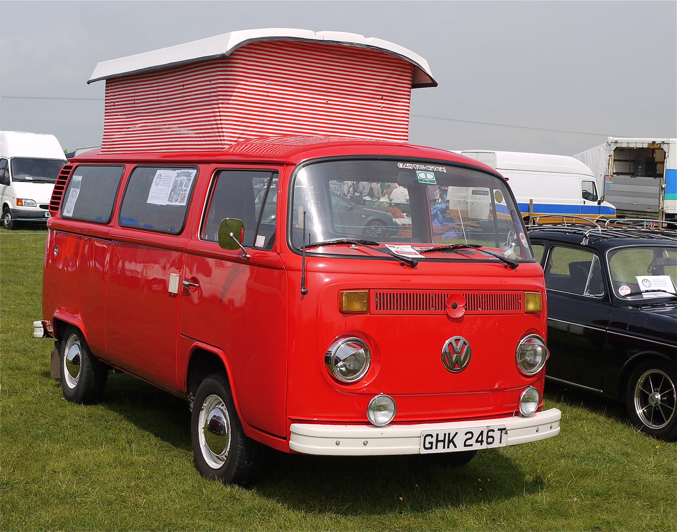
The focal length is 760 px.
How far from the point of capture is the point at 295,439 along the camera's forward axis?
14.1 ft

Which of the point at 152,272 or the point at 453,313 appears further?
the point at 152,272

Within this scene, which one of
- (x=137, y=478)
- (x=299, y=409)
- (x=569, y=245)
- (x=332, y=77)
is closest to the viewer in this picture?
(x=299, y=409)

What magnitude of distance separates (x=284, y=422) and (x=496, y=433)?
1.31 meters

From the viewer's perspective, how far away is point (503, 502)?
5.04m

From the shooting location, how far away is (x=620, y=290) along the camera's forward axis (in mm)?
7398

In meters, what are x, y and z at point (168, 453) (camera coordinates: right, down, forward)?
(-1.29, 1.43, 5.74)

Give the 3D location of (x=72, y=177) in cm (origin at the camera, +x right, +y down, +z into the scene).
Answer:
(-268, -89, 761)

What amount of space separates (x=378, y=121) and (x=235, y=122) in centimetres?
148

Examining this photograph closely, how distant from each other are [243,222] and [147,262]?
1.30 metres

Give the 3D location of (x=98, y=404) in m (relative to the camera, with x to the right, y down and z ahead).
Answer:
(-2.26, 1.30, 7.11)

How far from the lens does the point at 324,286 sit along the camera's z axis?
434 centimetres

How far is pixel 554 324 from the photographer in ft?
25.4

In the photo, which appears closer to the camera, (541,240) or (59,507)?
(59,507)

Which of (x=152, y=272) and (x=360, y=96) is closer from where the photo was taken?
(x=152, y=272)

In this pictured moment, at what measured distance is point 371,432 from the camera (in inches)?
169

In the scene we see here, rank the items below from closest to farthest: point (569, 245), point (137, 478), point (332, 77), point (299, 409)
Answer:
point (299, 409) < point (137, 478) < point (332, 77) < point (569, 245)

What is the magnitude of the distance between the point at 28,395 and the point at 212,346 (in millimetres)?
3189

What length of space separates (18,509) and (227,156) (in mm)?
2690

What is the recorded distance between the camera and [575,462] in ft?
19.5

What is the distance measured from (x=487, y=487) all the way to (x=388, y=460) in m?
0.74

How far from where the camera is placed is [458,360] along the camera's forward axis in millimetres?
4633

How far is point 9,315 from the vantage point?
36.9 feet
